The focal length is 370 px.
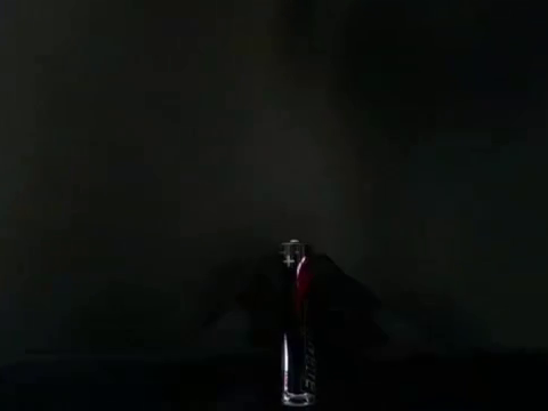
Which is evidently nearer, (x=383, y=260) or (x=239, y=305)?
(x=239, y=305)

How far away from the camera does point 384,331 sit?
0.064 metres

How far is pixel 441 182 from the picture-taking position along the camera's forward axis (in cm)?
10.8

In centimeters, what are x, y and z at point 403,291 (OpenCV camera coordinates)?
(3.5, 2.4, 10.2)

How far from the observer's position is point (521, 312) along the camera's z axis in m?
0.103

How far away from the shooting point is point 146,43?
0.109m

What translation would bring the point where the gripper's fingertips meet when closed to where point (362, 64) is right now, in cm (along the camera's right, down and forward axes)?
(2.1, -6.2, 0.1)

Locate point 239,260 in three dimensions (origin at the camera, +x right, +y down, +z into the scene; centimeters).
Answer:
(-1.0, 1.5, 10.1)

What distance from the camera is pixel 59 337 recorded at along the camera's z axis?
96 mm

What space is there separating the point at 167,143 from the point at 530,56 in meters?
0.112

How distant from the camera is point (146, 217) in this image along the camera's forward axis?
0.102m

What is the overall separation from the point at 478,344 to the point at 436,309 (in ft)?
0.046

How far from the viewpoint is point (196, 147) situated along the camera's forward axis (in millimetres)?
106

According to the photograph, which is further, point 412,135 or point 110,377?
point 412,135

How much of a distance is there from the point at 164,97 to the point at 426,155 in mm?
78

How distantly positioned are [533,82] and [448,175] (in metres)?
0.040

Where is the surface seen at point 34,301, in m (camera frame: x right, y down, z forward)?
(-0.066, 0.026, 0.097)

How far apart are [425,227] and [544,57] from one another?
6.6 centimetres

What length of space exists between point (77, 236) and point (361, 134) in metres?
0.086

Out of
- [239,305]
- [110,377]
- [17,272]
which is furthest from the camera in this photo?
[17,272]

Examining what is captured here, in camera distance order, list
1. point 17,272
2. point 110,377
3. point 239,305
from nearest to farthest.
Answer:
point 110,377 → point 239,305 → point 17,272

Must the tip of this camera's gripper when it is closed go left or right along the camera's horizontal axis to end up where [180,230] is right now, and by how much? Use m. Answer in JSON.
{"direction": "left", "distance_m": 0.031}

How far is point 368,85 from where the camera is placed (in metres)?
0.110

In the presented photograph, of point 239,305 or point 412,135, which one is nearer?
point 239,305

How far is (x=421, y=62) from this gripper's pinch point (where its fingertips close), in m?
0.075

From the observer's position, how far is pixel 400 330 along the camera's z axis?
6.4 centimetres
